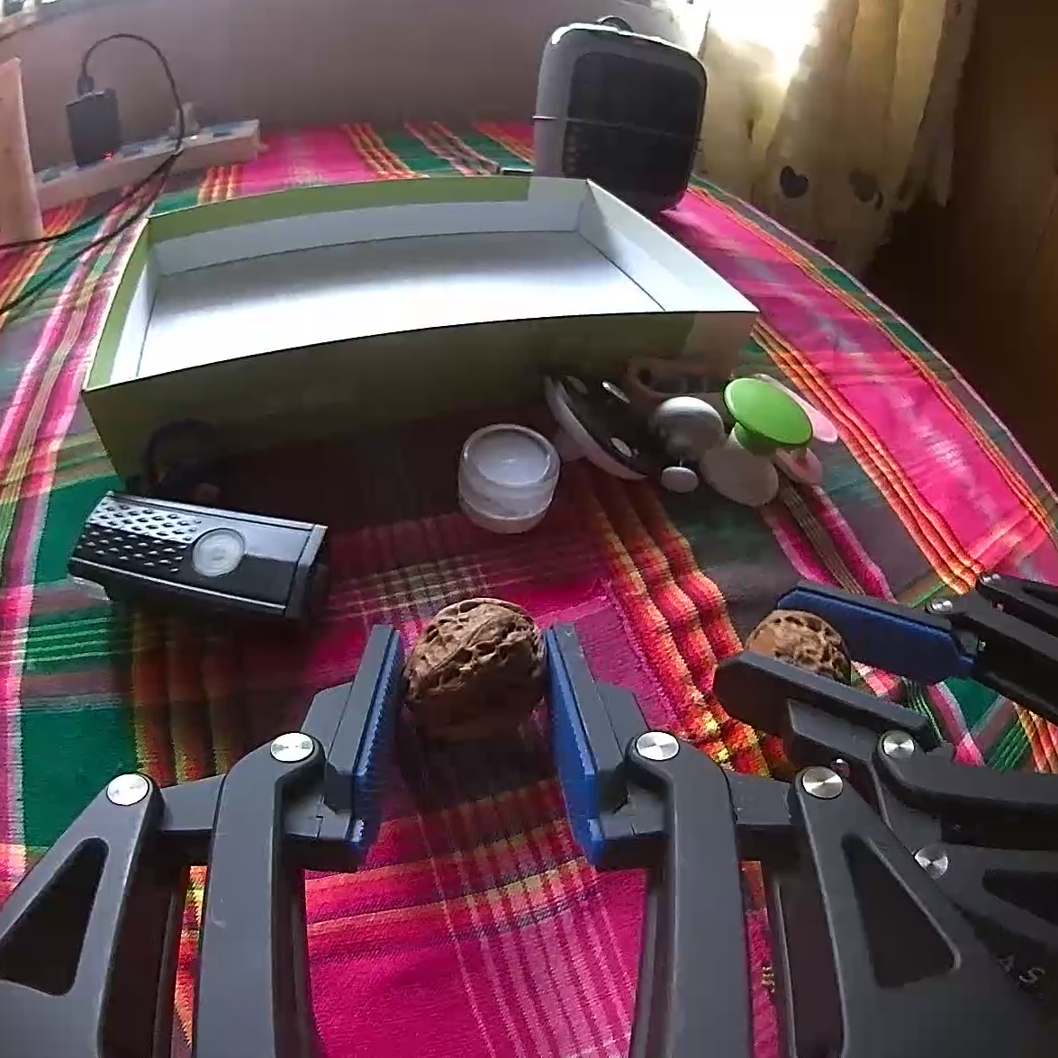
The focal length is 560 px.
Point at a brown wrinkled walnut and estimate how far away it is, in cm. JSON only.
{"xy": [474, 669], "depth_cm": 10.3}
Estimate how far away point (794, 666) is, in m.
0.104
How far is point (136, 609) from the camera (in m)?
0.128
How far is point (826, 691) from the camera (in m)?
0.095
